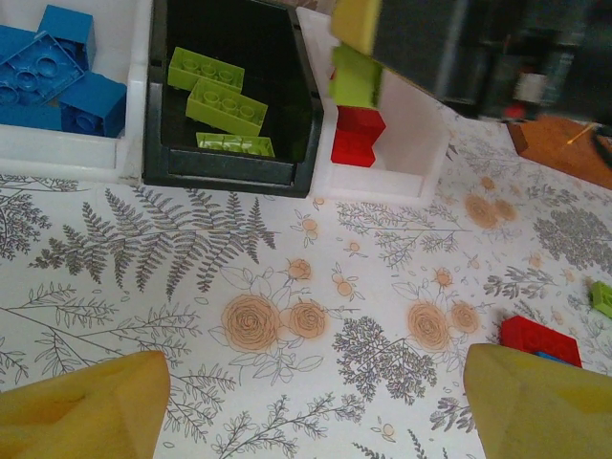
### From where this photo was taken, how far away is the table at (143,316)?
230 mm

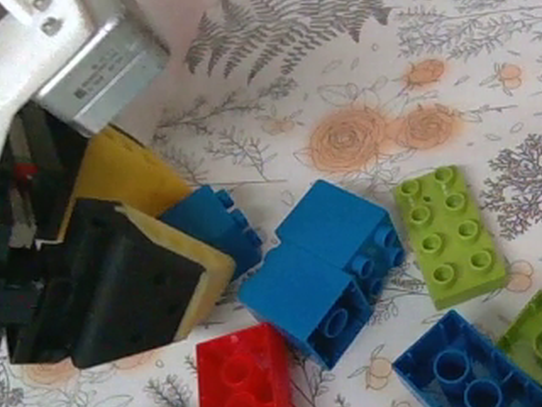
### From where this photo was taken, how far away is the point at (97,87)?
226 mm

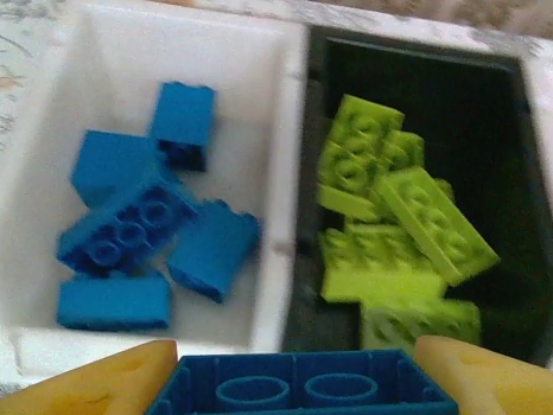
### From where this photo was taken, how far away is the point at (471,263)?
231 mm

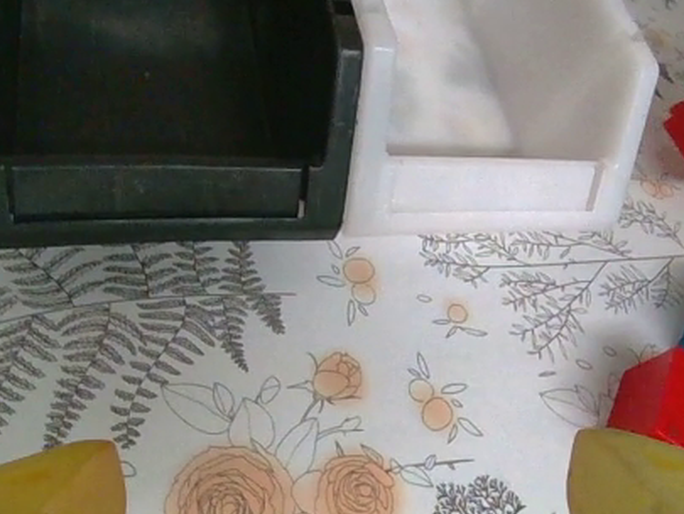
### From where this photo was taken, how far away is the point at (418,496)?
226 mm

